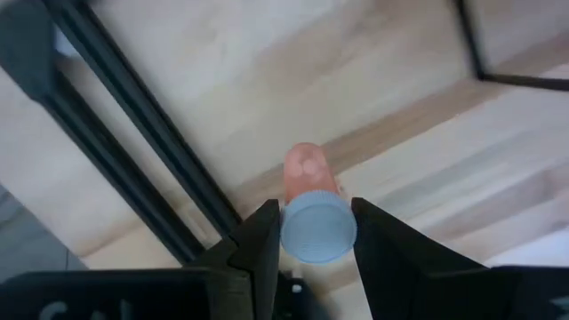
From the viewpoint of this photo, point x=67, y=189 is 10.7 in away.
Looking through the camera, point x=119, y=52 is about 8.9 in away.
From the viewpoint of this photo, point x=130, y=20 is 8.7 in away.
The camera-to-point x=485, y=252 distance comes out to 12.2 in.
